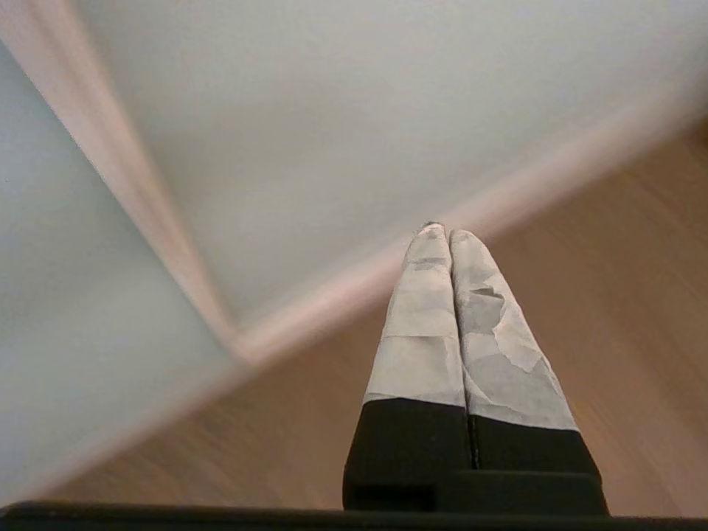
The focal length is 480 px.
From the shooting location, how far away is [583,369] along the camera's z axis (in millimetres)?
772

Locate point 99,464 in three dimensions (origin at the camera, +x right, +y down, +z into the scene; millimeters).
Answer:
(-384, 304, 758)

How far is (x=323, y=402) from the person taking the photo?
0.887 metres

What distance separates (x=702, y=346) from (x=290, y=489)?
0.714 metres

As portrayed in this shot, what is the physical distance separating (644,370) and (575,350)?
11.6 centimetres

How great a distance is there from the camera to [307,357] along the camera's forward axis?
91.2 centimetres

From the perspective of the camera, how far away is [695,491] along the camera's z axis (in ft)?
1.990

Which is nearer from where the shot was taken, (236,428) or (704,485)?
(704,485)

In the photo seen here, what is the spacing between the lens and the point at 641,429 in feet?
2.201

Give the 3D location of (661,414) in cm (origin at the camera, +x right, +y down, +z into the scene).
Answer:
(46.6, 22.7, 66.7)

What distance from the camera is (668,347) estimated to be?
0.682 metres

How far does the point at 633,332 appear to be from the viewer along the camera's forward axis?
27.14 inches

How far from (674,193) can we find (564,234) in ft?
0.694

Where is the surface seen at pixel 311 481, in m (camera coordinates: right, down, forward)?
(-0.071, 0.380, 0.836)

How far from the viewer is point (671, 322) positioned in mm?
690

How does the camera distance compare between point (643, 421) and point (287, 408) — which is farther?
point (287, 408)

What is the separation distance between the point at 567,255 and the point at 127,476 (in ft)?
2.576

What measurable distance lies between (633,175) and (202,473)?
863mm

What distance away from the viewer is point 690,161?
726 mm

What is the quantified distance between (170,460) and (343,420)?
11.61 inches
